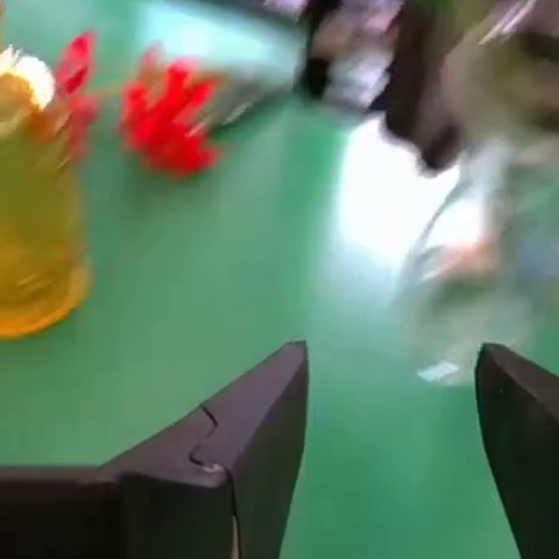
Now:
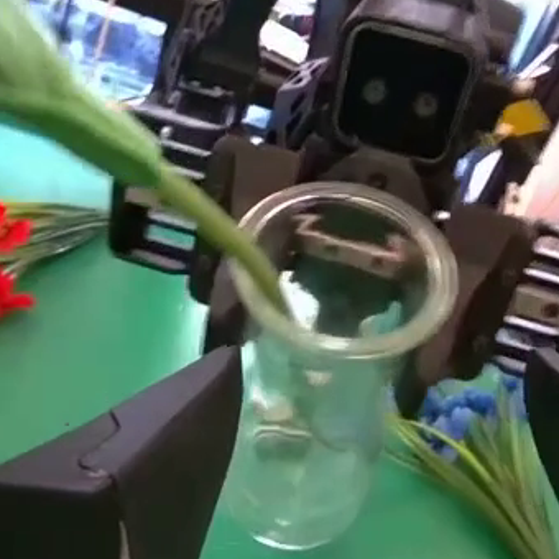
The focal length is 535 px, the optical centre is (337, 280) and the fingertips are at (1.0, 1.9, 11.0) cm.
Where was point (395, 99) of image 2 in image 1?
out of view
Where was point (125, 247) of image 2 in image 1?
[316, 89]
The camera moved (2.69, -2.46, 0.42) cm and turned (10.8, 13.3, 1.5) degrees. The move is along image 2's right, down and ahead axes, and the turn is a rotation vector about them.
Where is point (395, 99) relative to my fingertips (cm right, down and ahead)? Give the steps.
Same point in image 1: out of view, so can't triangulate
Depth ≈ 18.4 cm
Right of the camera = (x − centre x) × depth / focal length = (395 − 337) × 18.4 / 535 = 2.0 cm
Down from the camera = (y − centre y) × depth / focal length = (99 − 280) × 18.4 / 535 = -6.2 cm
Offset = (right, down, depth) − fingertips = (2.0, -6.2, 18.4) − (1.0, 1.9, 11.0) = (1.0, -8.1, 7.4) cm
Is that point where the fingertips would close? no
